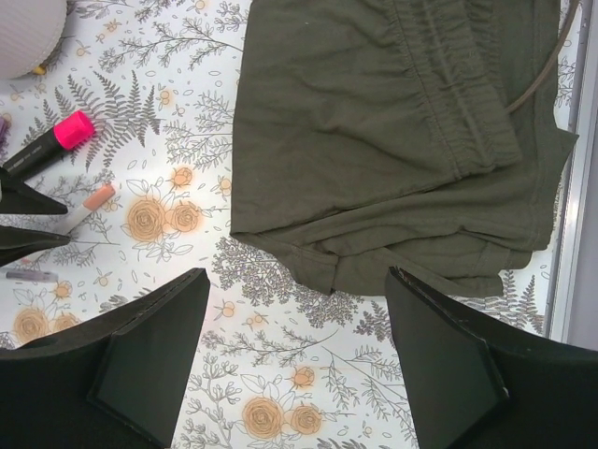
point 202,388 camera distance (millimeters): 351
point 524,49 distance from viewpoint (millimeters): 303
point 239,236 camera depth (millimeters): 328
point 395,360 camera depth (millimeters): 324
